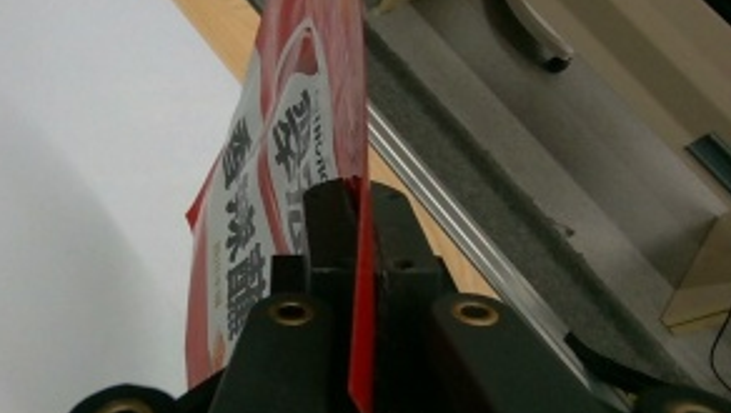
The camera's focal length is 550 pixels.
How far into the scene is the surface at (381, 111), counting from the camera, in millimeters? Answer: 1409
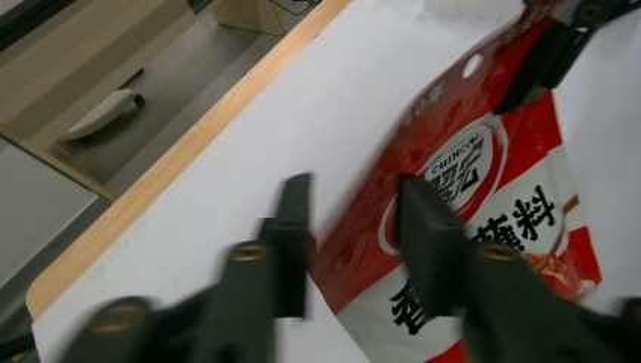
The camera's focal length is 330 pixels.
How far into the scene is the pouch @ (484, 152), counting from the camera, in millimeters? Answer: 154
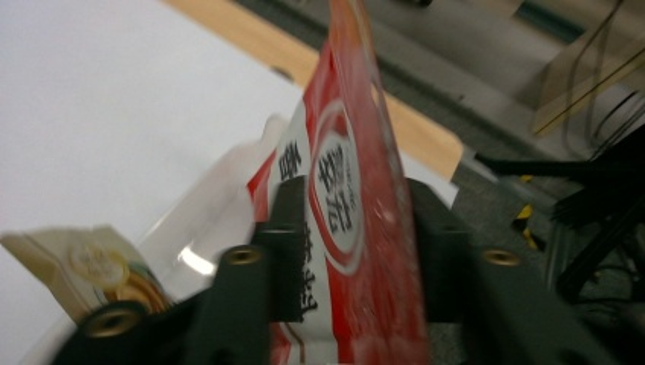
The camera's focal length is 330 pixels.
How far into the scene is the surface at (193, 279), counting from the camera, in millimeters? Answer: 266
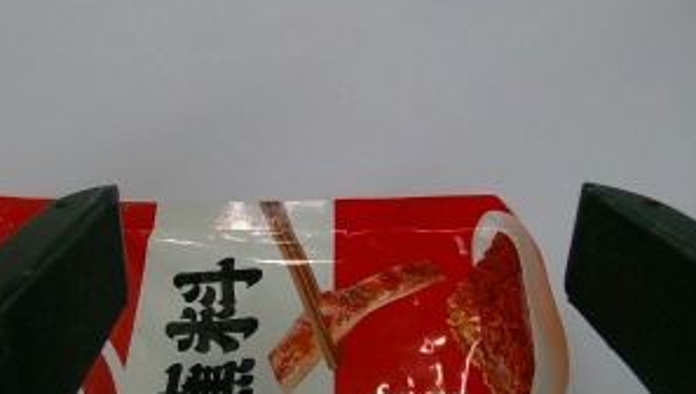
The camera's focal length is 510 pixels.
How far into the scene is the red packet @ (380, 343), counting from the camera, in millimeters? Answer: 131
